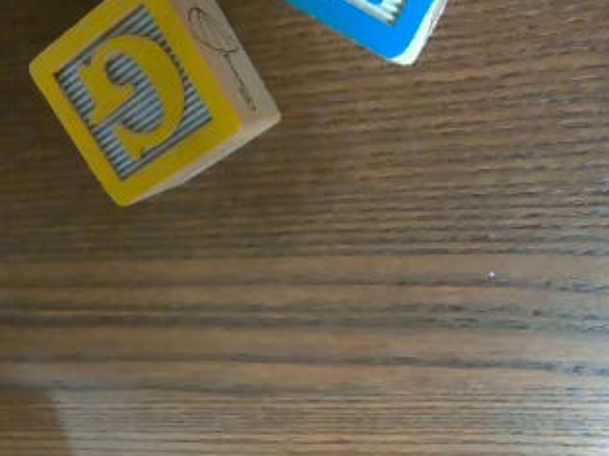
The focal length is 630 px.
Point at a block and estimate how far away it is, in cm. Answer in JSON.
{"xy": [144, 76], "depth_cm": 11.0}
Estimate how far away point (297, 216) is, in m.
0.146
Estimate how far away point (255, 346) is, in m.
0.160
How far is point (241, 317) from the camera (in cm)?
15.8
